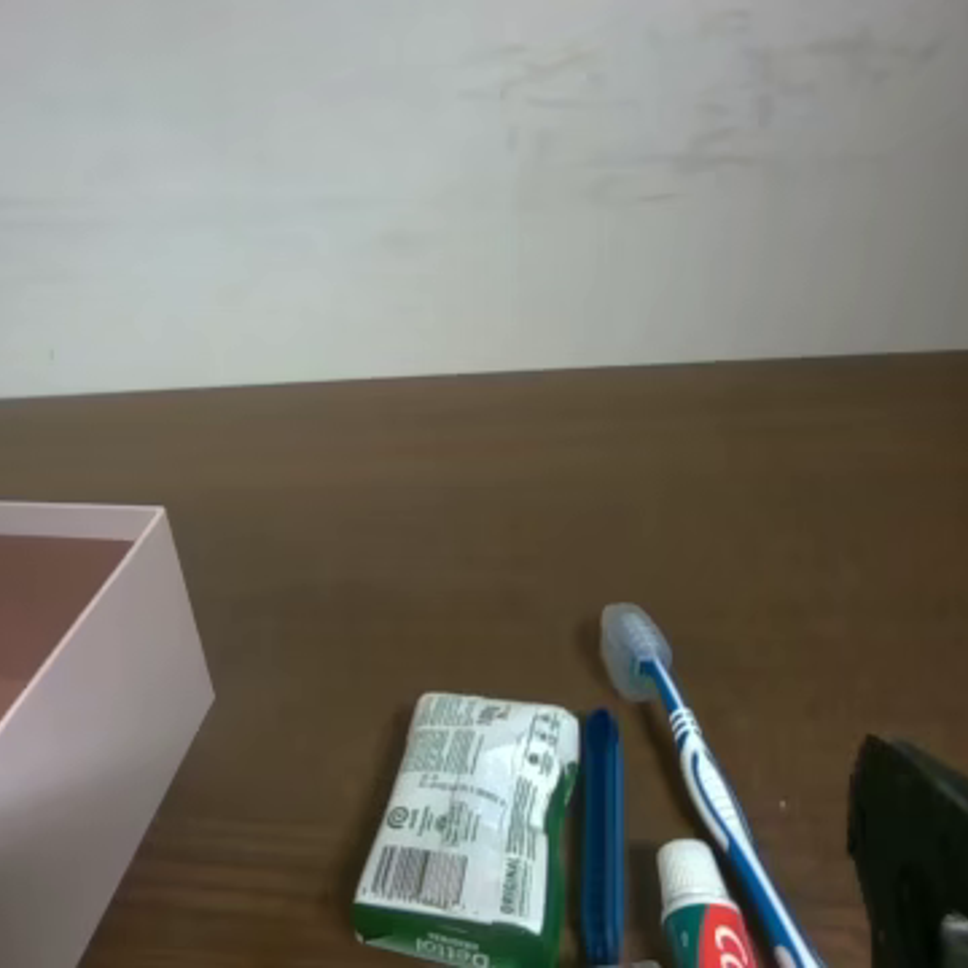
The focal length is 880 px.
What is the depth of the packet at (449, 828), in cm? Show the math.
Actual size ≈ 5.4 cm
Edge pixels: (382, 820), (566, 843)
Size in pixels = √((566 - 382)² + (843 - 820)²) = 185 px
Depth = focal length × actual size / size in pixels = 880 × 5.4 / 185 = 25.7 cm
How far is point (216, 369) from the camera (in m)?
0.648
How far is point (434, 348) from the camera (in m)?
0.618
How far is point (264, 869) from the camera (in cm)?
28.5
